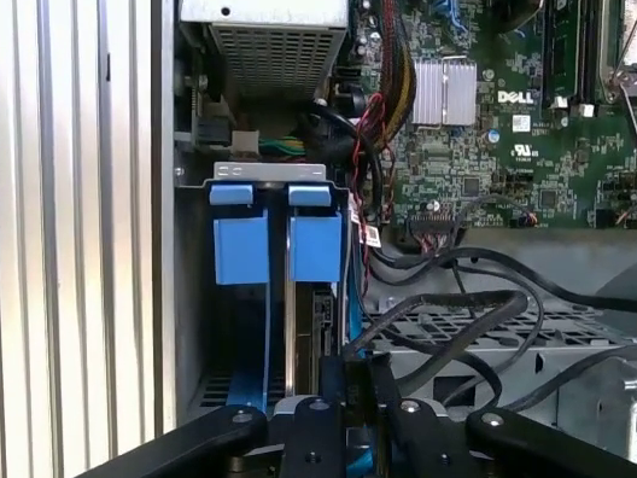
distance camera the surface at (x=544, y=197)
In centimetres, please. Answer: 34.5 centimetres.
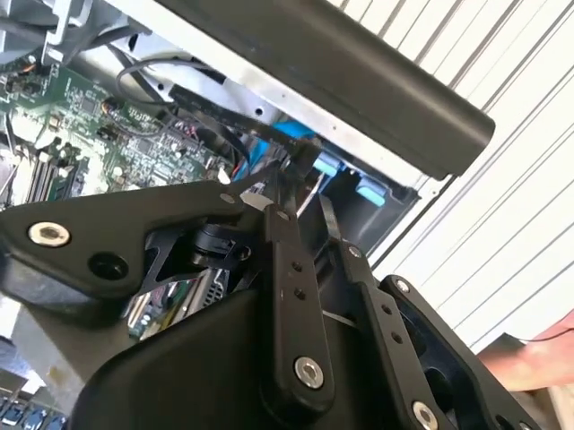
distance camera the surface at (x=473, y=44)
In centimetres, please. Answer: 29.0 centimetres.
